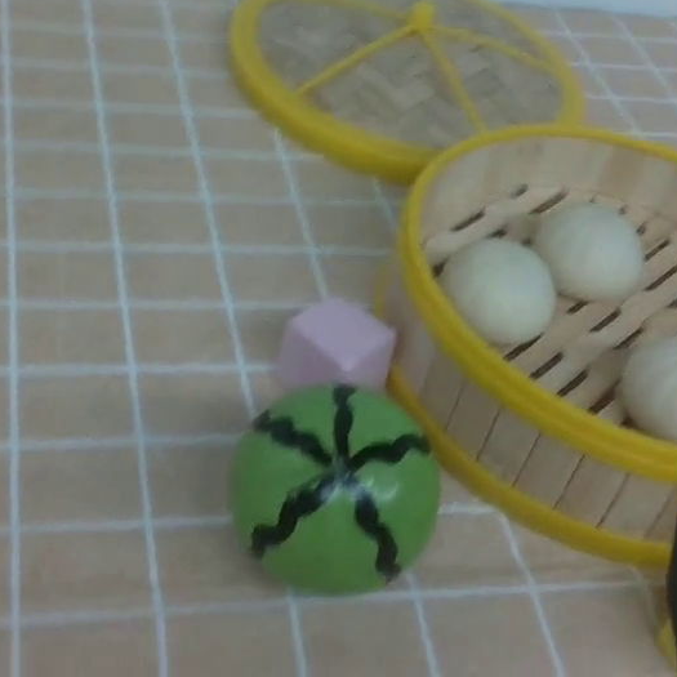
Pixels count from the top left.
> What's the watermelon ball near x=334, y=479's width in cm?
My estimate is 7.2 cm.
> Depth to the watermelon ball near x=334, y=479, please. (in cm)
It's 38.3 cm away.
